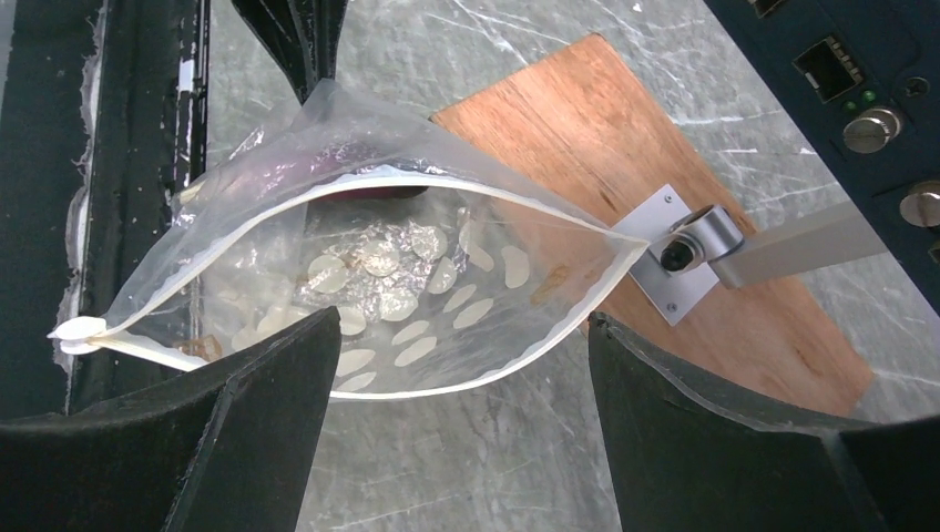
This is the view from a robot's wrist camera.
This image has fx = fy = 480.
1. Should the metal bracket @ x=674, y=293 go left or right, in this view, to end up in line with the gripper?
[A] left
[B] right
A
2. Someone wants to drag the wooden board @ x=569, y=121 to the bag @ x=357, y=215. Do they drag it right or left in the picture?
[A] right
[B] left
B
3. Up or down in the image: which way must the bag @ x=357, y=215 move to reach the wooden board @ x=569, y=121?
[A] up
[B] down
A
